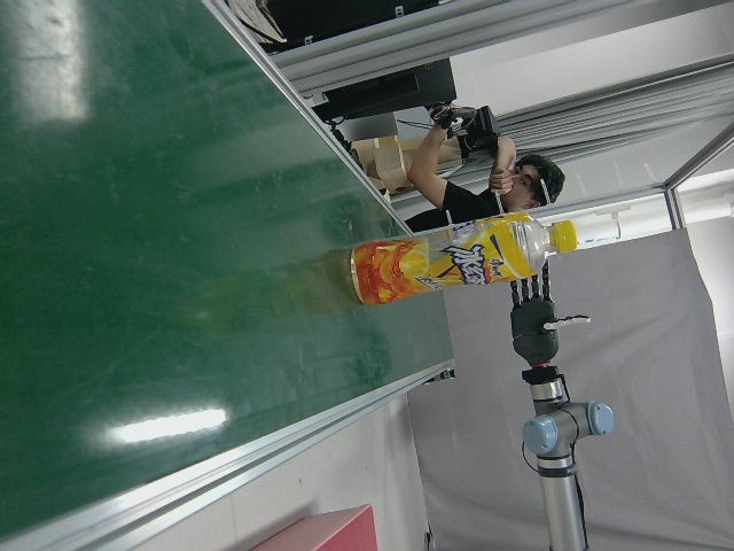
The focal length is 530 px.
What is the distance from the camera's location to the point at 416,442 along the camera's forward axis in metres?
1.715

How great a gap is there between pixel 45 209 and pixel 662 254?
1.713 meters

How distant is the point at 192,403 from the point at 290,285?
14.2 centimetres

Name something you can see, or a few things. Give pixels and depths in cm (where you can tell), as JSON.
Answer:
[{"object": "person", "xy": [462, 204]}, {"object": "bottle", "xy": [454, 265], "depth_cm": 50.8}]

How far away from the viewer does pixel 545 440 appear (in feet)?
3.719

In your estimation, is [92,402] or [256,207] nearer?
[92,402]

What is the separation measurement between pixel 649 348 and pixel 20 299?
1695 millimetres

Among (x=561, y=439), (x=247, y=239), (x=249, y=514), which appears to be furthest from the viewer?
(x=561, y=439)

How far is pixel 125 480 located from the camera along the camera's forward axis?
0.173 metres

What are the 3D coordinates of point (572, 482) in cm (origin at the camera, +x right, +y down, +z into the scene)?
(44.2, 45.0, 114.6)

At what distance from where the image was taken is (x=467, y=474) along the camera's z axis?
1658 mm

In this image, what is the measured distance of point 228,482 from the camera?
237mm

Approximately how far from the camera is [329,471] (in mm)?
932

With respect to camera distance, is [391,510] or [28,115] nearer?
[28,115]

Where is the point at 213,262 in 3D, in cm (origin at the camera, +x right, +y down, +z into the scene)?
(-7.4, -0.6, 25.2)

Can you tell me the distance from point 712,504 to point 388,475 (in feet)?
3.113

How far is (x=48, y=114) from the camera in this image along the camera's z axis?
0.543 feet

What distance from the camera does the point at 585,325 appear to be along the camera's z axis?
1.606 metres
